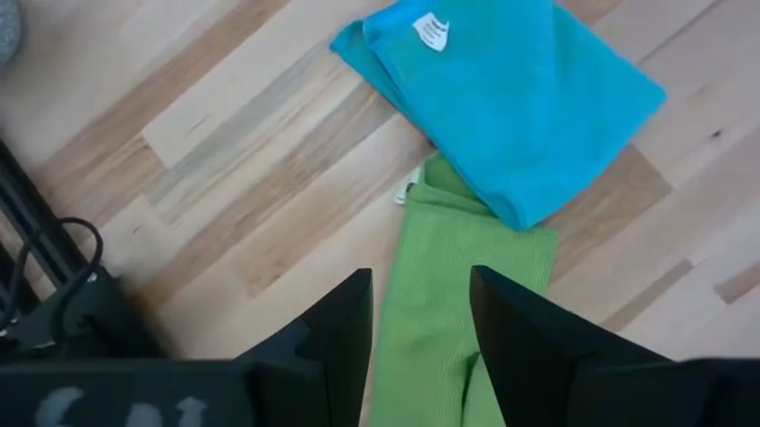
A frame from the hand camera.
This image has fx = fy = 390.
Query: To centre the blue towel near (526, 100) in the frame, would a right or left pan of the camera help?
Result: right
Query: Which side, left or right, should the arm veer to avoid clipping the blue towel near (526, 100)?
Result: left
